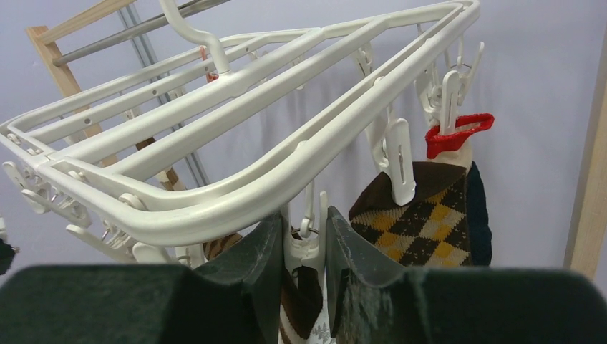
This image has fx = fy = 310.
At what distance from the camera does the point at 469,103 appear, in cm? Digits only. 39
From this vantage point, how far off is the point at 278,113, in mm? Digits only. 608
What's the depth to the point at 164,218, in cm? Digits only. 10
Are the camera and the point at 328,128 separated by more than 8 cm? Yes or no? Yes
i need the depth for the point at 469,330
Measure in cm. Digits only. 3
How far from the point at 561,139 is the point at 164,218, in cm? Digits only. 42
